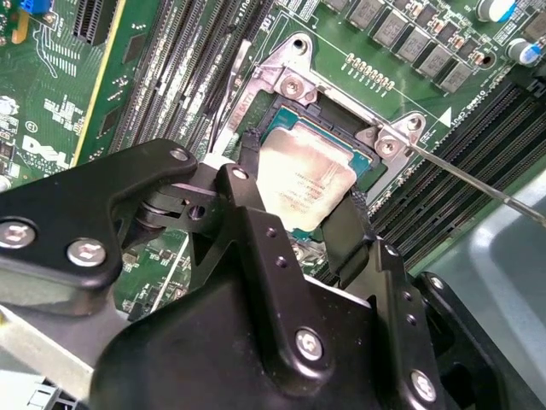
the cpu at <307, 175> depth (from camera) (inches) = 5.5
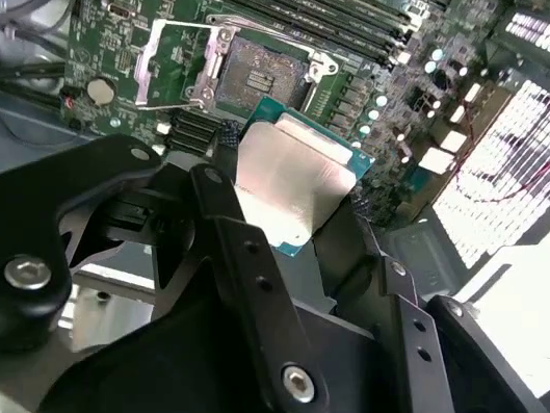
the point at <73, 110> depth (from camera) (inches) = 12.8
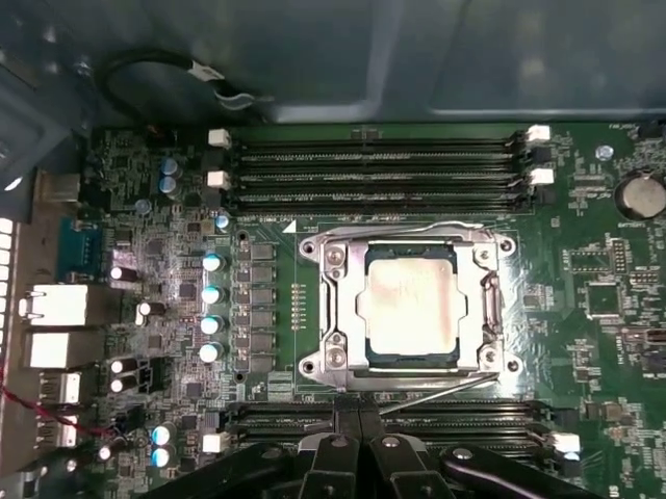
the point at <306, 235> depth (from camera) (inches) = 7.8
